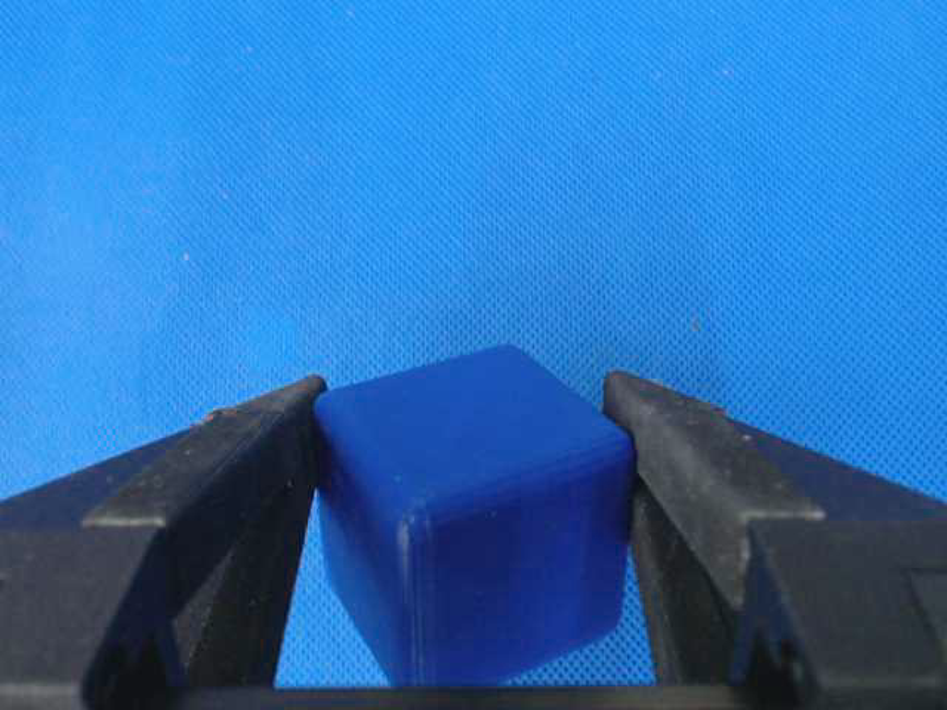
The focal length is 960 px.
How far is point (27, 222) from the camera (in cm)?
22.6
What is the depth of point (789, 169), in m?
0.222
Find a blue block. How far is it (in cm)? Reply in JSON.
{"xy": [472, 511], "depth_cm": 11.8}
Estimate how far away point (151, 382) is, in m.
0.216
